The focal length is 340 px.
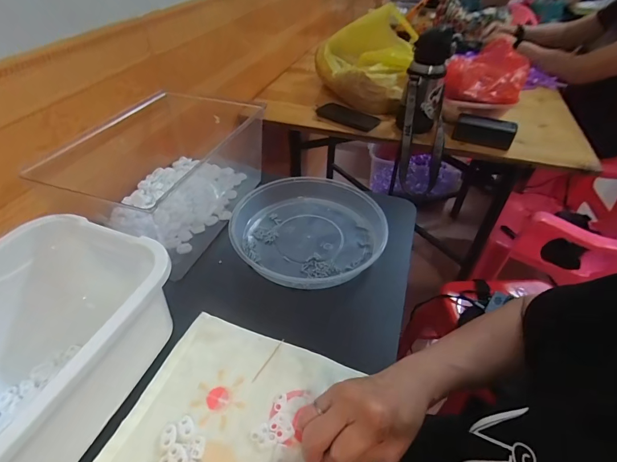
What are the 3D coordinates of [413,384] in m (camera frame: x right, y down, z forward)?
(0.101, 0.147, 0.326)

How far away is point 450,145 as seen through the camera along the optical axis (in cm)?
81.2

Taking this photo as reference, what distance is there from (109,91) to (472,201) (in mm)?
1719

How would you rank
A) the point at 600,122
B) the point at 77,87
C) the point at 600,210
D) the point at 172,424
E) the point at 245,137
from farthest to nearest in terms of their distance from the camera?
1. the point at 600,210
2. the point at 600,122
3. the point at 245,137
4. the point at 77,87
5. the point at 172,424

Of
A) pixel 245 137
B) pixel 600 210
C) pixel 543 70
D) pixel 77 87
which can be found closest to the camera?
pixel 77 87

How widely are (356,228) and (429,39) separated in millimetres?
462

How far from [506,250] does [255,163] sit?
941 millimetres

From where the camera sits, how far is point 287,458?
316mm

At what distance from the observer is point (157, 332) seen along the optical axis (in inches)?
15.27

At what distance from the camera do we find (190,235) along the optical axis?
0.538m

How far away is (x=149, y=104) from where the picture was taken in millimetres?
586

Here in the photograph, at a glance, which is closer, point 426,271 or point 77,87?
point 77,87

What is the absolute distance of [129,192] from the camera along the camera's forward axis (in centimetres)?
61.5

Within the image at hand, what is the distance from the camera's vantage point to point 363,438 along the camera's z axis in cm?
27.4

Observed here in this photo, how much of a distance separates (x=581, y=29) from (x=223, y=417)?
1769 mm

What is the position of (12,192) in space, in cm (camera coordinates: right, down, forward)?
(-37.5, -5.0, 43.1)

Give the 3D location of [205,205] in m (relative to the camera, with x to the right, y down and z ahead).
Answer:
(-0.177, -0.044, 0.586)

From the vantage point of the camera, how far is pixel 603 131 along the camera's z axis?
1.260 meters

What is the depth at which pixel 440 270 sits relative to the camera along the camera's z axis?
1.541 metres

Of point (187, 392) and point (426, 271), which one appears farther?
point (426, 271)

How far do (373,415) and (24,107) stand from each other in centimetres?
52.8

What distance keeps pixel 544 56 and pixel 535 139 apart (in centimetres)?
46.4

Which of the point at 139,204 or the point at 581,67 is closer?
the point at 139,204
